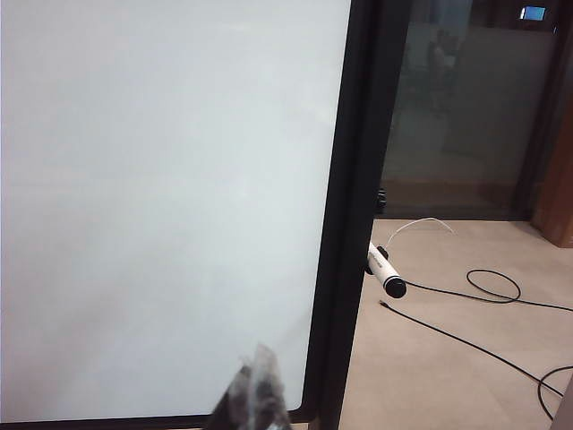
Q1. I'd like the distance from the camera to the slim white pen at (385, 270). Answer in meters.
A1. 0.30

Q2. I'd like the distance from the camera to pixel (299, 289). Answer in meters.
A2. 0.34

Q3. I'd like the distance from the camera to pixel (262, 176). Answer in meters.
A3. 0.30

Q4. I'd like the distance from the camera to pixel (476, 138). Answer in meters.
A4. 2.46

